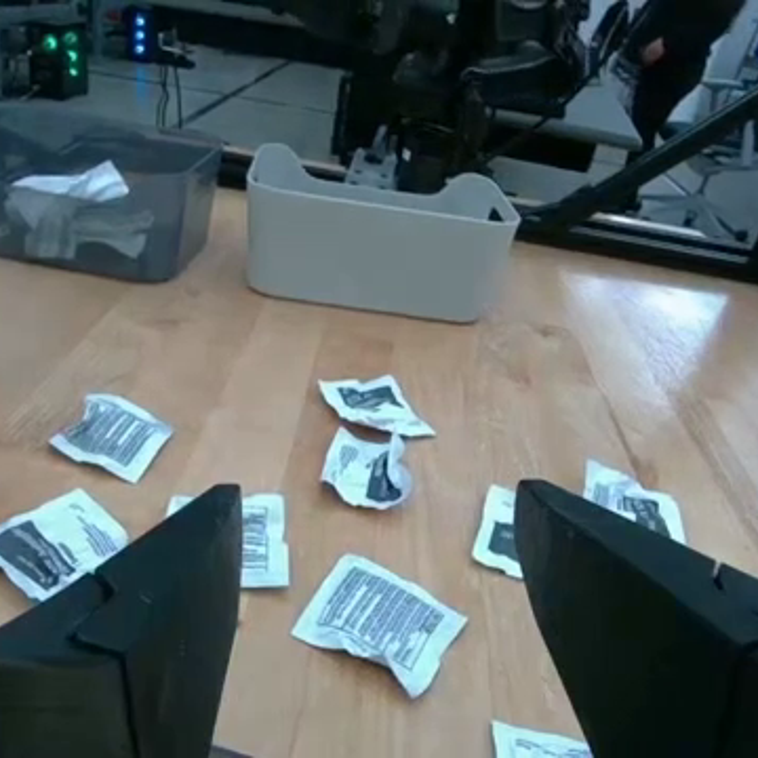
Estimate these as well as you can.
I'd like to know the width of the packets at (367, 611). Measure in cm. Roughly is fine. 5
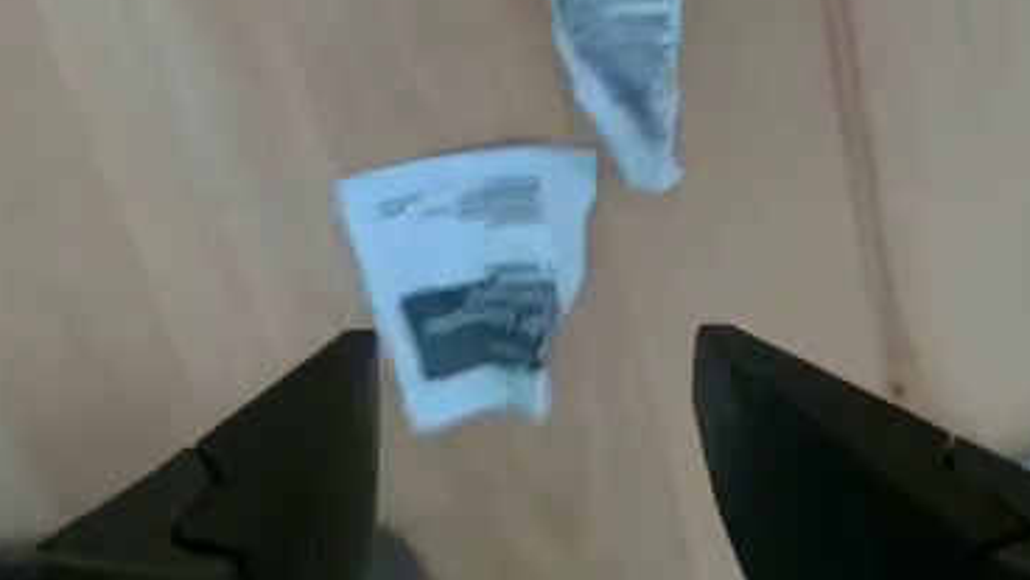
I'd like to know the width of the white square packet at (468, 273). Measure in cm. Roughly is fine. 4
